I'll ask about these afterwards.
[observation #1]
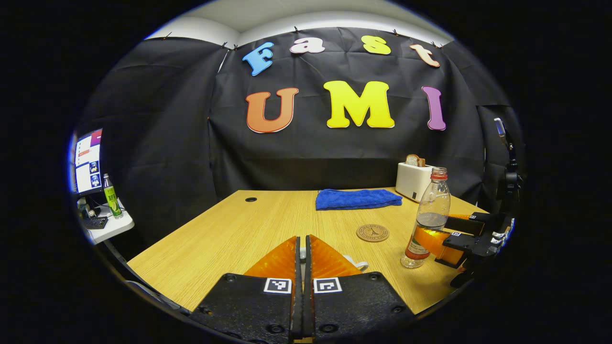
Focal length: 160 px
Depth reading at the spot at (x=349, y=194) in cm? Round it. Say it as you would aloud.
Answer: Fifty-six centimetres.
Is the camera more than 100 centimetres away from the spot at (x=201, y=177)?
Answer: No.
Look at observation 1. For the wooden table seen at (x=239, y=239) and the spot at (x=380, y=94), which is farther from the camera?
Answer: The spot at (x=380, y=94).
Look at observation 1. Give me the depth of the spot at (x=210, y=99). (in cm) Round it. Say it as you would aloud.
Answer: Sixty-nine centimetres.
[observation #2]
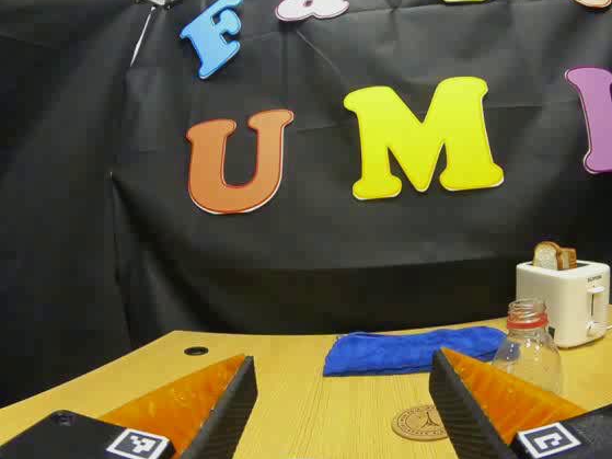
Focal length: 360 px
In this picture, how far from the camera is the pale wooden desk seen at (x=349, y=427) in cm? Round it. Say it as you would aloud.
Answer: Thirty-five centimetres.
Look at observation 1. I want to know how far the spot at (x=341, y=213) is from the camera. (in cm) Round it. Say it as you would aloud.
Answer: Forty-five centimetres.
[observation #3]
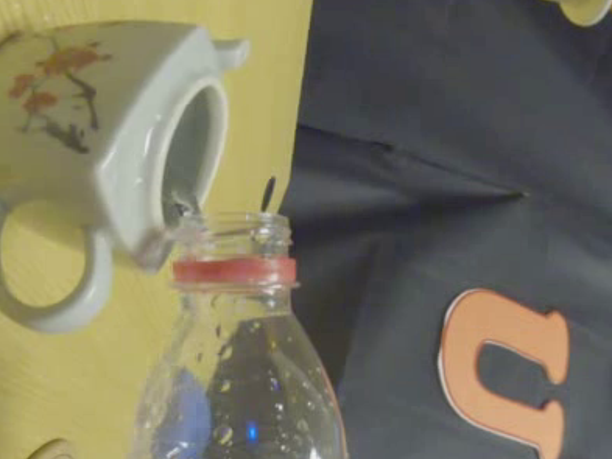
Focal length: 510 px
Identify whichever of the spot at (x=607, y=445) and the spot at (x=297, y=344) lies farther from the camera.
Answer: The spot at (x=607, y=445).
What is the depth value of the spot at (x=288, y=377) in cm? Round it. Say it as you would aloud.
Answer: Eleven centimetres.
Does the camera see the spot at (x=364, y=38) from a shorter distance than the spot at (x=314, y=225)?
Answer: No.
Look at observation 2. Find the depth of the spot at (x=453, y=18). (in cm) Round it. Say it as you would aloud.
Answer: Sixty-four centimetres.
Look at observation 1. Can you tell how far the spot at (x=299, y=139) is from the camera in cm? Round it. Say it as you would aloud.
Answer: Sixty-seven centimetres.
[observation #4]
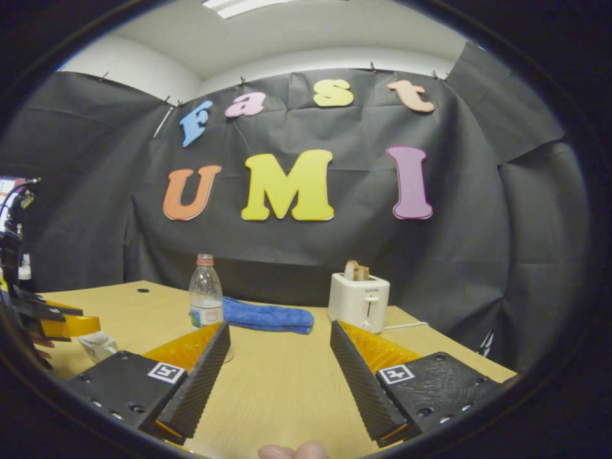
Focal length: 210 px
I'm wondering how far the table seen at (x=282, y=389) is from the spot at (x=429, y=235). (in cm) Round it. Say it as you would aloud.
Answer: Seventy-two centimetres.
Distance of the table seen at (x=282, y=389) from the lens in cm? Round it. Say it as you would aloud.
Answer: Twenty-three centimetres.
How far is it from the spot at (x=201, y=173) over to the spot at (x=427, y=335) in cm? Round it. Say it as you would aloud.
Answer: One hundred twelve centimetres.
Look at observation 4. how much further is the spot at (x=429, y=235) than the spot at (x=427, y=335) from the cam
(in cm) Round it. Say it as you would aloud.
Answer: Twenty-five centimetres.
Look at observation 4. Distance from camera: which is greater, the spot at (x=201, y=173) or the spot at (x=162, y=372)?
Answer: The spot at (x=201, y=173).
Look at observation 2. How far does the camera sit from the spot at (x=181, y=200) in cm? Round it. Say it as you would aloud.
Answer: Eighty-three centimetres.
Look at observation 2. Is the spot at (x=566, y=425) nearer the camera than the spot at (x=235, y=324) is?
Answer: Yes.
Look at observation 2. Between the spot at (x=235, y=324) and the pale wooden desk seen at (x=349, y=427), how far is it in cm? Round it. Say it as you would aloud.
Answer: Forty-seven centimetres.
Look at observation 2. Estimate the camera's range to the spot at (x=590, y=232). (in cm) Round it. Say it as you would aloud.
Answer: Fifty-five centimetres.
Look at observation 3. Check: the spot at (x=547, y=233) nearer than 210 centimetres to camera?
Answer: Yes.
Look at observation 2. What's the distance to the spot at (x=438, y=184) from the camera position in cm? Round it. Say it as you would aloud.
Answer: Sixty-five centimetres.
